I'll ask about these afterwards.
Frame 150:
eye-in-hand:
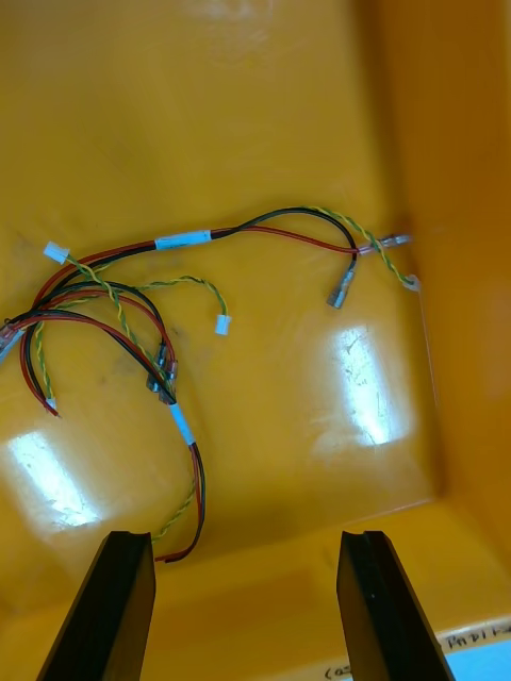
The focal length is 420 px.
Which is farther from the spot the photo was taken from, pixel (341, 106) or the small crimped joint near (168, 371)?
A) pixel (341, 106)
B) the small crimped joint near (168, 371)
B
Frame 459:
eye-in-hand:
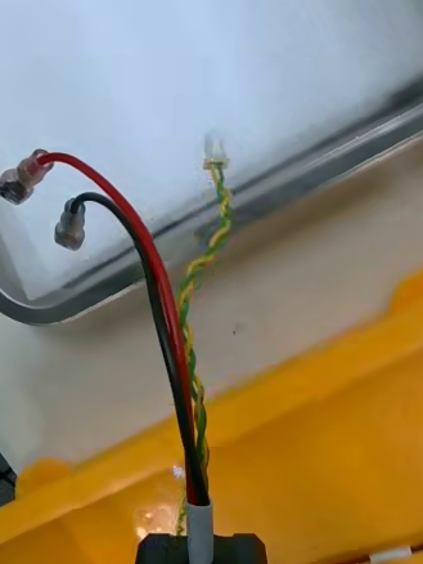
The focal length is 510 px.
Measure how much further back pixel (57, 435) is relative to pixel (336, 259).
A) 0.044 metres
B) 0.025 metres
A
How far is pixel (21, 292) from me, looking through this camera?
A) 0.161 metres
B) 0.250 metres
B
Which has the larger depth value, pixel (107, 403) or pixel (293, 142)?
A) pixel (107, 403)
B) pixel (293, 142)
A
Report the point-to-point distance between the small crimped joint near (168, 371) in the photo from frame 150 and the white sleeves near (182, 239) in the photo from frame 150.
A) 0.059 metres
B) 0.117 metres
A
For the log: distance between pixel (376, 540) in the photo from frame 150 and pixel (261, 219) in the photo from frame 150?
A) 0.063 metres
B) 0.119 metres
B
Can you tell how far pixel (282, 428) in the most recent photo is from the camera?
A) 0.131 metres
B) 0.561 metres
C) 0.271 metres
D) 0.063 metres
C
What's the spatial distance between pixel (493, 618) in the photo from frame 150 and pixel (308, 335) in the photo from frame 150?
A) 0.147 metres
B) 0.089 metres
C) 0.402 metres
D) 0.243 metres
A
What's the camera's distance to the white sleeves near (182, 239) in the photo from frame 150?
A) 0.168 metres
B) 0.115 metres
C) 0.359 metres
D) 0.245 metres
A
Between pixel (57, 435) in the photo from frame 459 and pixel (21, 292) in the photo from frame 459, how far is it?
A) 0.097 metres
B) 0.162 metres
A
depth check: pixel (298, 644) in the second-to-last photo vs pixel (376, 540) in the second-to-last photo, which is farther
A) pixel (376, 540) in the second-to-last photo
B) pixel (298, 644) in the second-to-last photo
B
